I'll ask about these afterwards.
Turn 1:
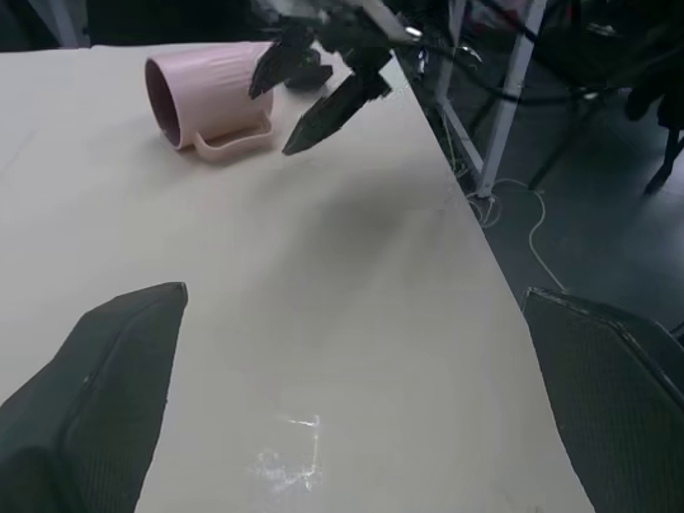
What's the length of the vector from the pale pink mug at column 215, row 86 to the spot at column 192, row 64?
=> Approximately 1 inch
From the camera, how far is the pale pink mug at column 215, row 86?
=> Approximately 17 inches
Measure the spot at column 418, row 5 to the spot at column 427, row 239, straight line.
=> Approximately 7 inches
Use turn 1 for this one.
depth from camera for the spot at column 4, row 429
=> Approximately 2 inches
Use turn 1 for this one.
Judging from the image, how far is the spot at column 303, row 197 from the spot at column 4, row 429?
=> Approximately 15 inches
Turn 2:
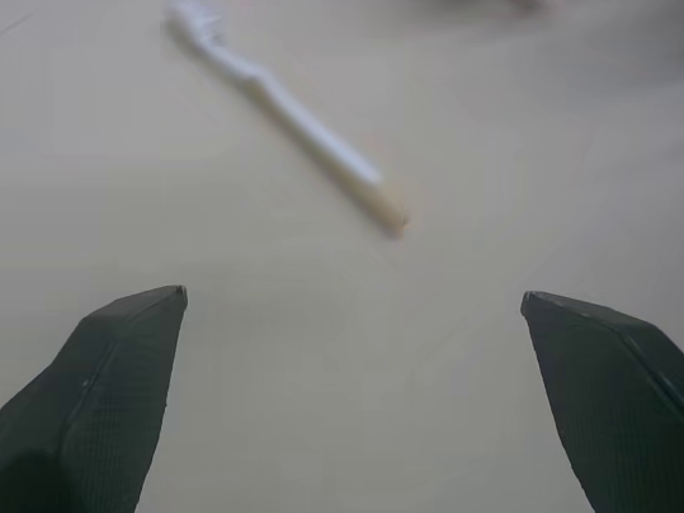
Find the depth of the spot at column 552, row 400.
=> Approximately 4 inches
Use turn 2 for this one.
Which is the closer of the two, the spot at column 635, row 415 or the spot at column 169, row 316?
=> The spot at column 635, row 415
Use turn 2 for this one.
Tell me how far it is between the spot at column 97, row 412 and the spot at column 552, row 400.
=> Approximately 3 inches
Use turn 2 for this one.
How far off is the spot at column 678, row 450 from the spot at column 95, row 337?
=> Approximately 3 inches
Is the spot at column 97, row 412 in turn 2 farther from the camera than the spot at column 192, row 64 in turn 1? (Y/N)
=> N
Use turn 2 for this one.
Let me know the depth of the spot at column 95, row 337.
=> Approximately 3 inches
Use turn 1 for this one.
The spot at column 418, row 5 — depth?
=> Approximately 13 inches
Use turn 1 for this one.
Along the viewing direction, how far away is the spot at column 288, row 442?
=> Approximately 11 inches
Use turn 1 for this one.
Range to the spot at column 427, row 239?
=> Approximately 16 inches
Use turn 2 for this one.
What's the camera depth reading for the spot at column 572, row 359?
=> Approximately 3 inches
